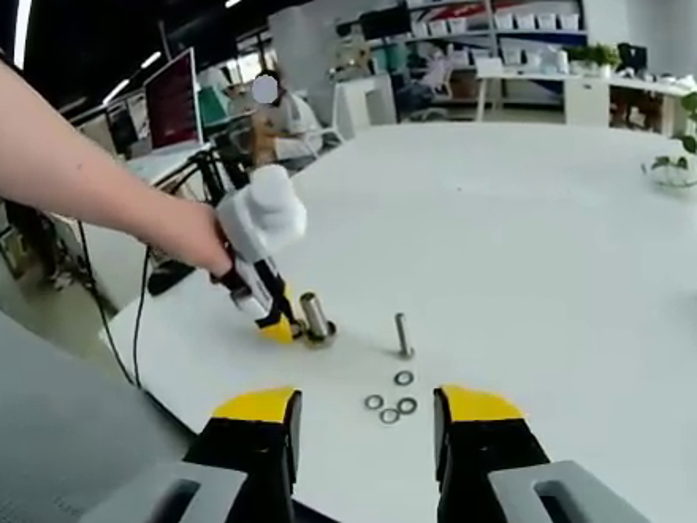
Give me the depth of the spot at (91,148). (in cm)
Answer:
around 21.3 cm
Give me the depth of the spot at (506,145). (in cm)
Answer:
around 82.7 cm
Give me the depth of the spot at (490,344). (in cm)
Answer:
around 32.4 cm
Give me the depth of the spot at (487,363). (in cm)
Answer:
around 30.6 cm
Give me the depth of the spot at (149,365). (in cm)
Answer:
around 40.6 cm
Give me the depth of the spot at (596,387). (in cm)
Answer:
around 23.9 cm
